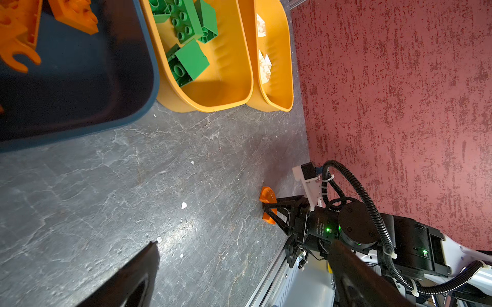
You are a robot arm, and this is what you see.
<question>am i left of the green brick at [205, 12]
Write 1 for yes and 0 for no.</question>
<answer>0</answer>
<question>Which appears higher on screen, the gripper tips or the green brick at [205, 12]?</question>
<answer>the green brick at [205, 12]</answer>
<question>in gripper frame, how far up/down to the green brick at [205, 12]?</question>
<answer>up: 0.147 m</answer>
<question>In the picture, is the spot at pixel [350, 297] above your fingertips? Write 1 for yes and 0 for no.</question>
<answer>0</answer>
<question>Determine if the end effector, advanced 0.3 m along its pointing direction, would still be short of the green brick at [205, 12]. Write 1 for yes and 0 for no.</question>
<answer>0</answer>
